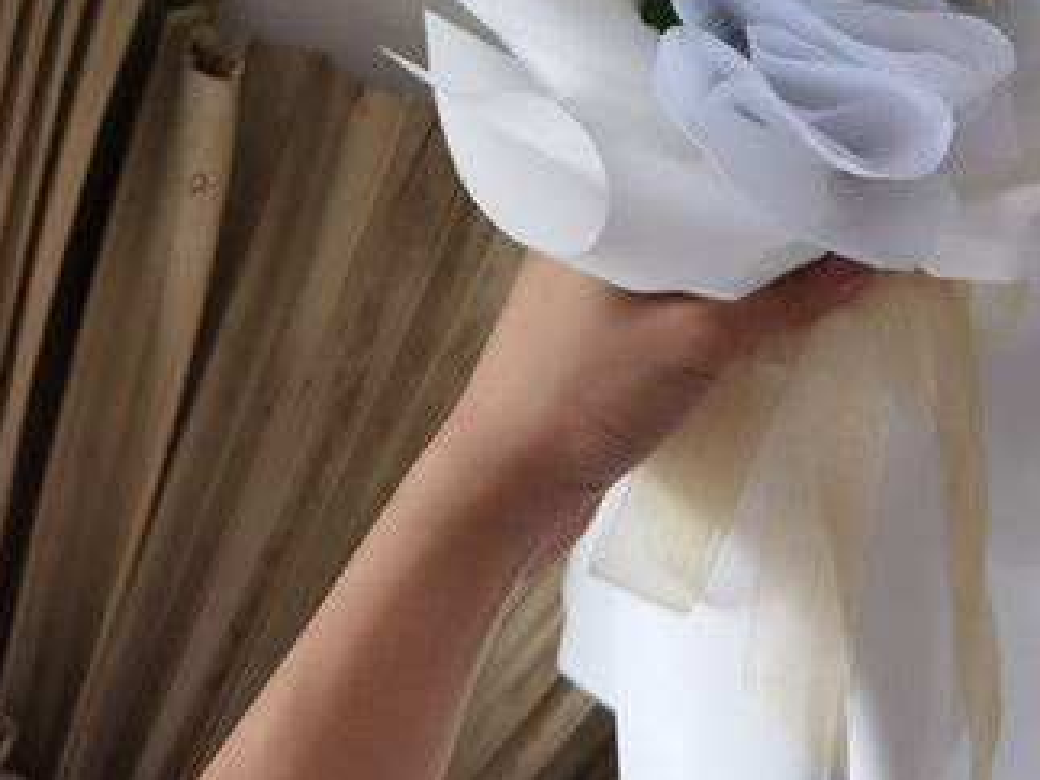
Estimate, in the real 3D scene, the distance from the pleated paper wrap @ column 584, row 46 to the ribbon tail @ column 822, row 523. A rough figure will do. 6 inches
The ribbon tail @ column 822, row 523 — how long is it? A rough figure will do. 5 inches
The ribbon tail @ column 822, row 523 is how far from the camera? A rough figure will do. 32 inches
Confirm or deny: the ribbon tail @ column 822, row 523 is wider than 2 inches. nope
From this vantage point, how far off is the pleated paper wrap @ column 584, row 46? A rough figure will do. 30 inches
